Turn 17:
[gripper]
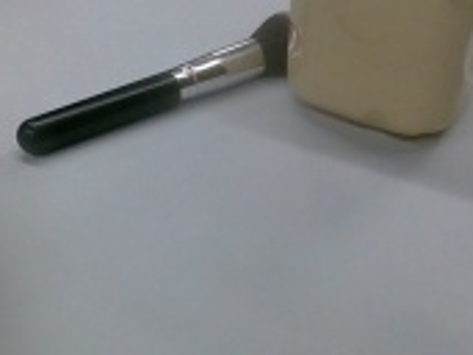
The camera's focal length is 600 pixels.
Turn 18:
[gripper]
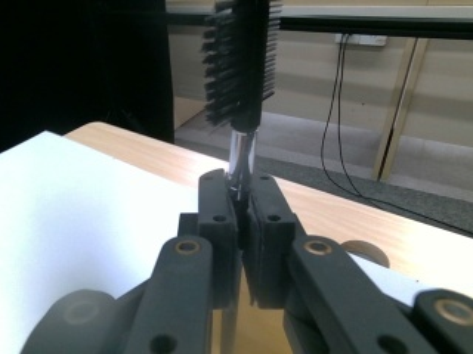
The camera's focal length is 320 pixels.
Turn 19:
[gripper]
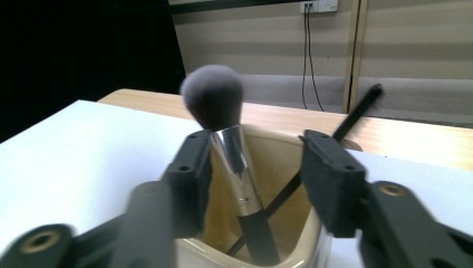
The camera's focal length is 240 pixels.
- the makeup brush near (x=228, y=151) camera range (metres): 0.127
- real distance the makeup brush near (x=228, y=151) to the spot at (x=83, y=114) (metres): 0.460
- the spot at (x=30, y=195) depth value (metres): 0.302
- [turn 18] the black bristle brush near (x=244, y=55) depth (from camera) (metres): 0.077
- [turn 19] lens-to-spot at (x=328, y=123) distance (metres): 0.349
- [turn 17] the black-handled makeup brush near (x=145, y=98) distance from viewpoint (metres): 0.284
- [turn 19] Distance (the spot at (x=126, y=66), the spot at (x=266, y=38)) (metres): 0.762
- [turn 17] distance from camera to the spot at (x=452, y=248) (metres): 0.229
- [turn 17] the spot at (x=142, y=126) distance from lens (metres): 0.288
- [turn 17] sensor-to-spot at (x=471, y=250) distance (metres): 0.227
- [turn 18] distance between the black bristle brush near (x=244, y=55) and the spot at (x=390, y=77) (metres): 1.335
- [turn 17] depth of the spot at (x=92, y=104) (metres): 0.275
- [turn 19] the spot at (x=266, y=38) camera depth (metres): 1.360
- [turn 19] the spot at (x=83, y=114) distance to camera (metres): 0.475
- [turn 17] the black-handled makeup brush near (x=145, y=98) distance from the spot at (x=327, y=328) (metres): 0.141
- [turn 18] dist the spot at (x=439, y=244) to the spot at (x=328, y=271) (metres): 0.348
